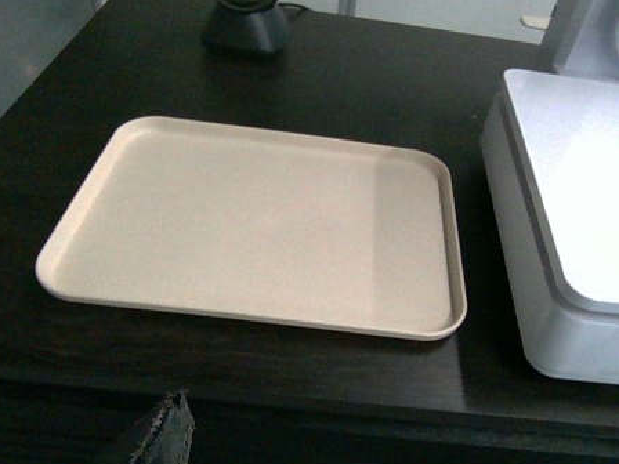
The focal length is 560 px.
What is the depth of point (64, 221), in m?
0.404
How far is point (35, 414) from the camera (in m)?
0.375
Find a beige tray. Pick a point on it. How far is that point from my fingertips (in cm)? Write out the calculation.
Where the fingertips would meet: pixel (412, 401), depth ~ 10.0 cm
Beige tray: pixel (194, 216), depth ~ 44.6 cm
Forward = object depth - fingertip depth = 44.6 - 10.0 = 34.6 cm
Right of the fingertips ~ -14.6 cm
Down from the fingertips ~ -7.2 cm
Distance = sqrt(forward**2 + right**2 + down**2) = sqrt(34.6**2 + (-14.6)**2 + (-7.2)**2) = 38.2 cm
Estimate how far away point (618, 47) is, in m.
0.548
